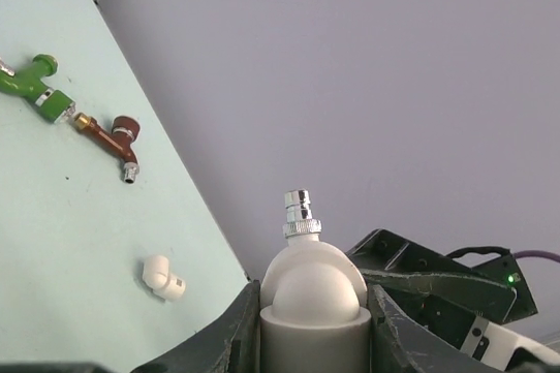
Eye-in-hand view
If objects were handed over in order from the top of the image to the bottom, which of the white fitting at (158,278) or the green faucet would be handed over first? The green faucet
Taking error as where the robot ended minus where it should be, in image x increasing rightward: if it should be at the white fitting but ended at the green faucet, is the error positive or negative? Negative
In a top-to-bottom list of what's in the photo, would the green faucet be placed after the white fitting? No
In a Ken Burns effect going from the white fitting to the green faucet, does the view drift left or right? Left
